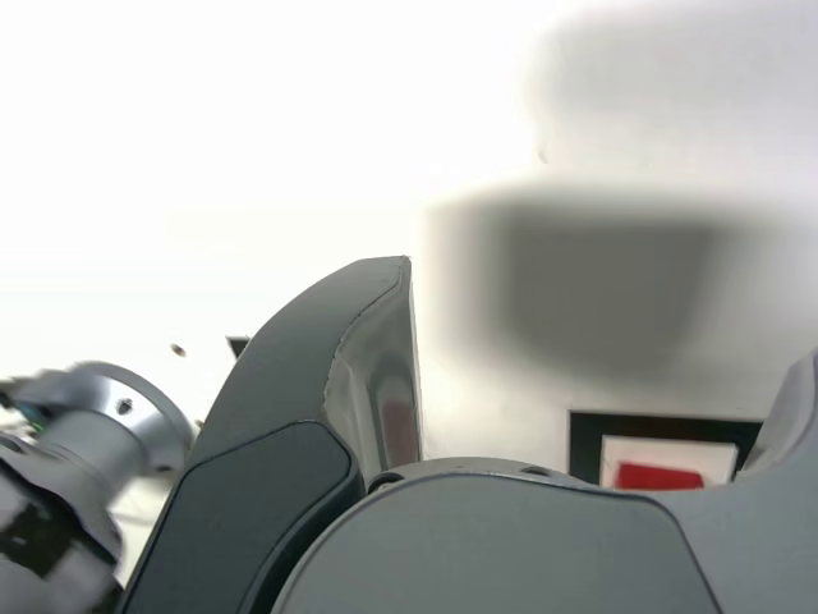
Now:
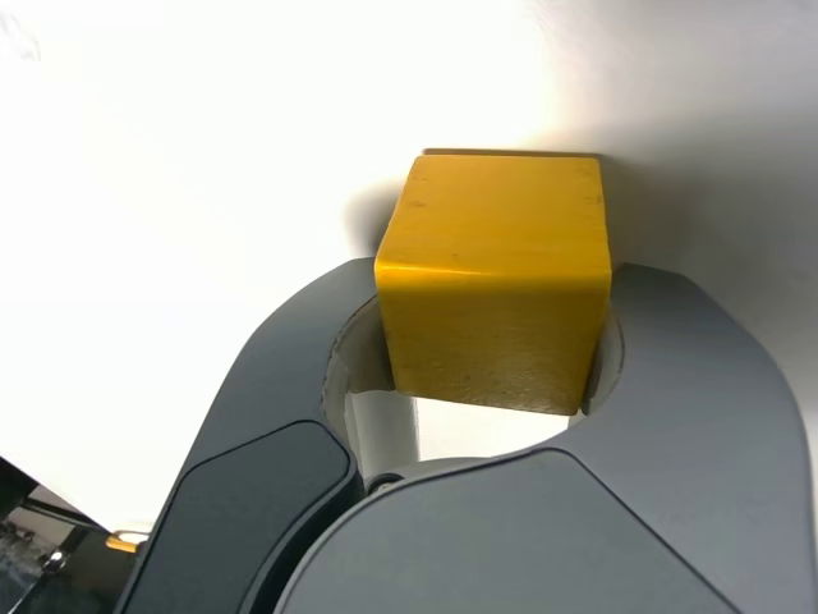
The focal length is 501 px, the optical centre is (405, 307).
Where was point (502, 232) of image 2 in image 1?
out of view
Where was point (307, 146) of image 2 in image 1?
out of view
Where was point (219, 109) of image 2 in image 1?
out of view
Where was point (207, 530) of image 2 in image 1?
on the gripper
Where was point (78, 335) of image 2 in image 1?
out of view
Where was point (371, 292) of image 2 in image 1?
moved
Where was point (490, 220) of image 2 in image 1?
out of view
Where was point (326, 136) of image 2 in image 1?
out of view
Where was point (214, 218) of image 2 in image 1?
out of view
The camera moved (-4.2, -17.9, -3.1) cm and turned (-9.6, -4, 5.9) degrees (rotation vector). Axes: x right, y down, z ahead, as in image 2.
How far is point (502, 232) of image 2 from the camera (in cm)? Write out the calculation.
In image 1: out of view, so can't triangulate
Estimated depth ≈ 9.1 cm
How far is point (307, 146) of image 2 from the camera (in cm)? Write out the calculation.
In image 1: out of view, so can't triangulate
Estimated depth ≈ 12.6 cm
